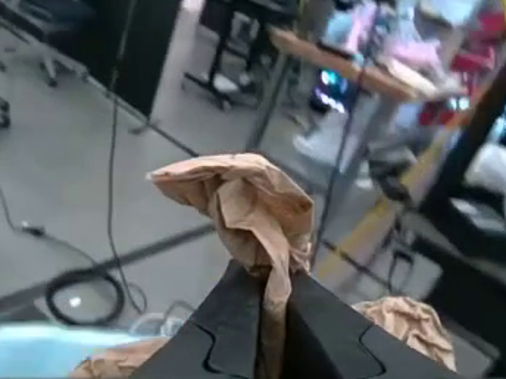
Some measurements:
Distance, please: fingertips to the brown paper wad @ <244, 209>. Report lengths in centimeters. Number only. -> 2
